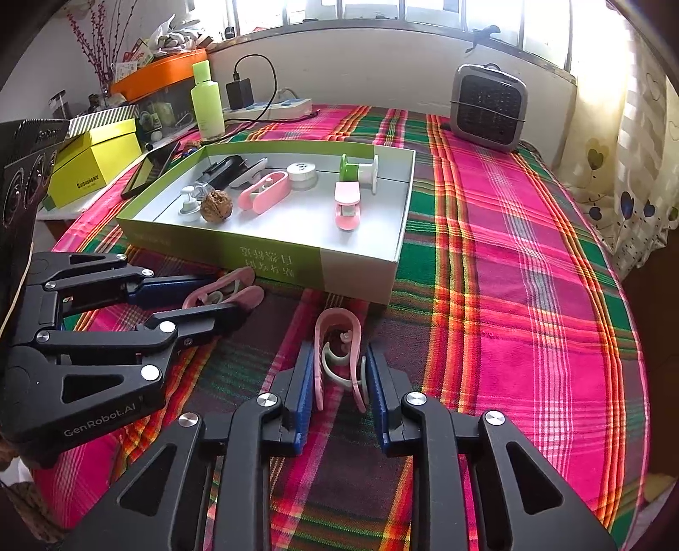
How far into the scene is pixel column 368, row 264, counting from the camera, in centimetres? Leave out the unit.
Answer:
12.3
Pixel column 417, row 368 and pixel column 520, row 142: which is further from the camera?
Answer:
pixel column 520, row 142
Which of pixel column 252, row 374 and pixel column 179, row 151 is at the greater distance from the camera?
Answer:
pixel column 179, row 151
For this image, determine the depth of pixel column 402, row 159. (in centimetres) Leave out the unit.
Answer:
21.1
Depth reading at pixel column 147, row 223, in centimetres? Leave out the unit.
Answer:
15.4
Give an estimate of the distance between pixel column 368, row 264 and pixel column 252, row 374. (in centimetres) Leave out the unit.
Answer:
8.0
